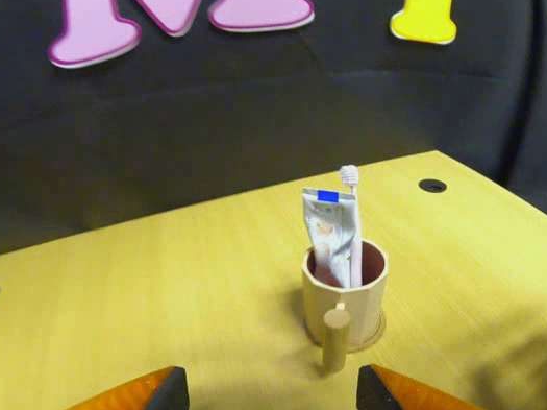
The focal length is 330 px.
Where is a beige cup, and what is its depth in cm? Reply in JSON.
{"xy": [361, 298], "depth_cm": 21.3}
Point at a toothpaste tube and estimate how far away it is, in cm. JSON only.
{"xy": [332, 269], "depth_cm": 22.1}
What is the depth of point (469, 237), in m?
0.359
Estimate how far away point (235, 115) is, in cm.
42.8
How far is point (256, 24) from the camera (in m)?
0.340
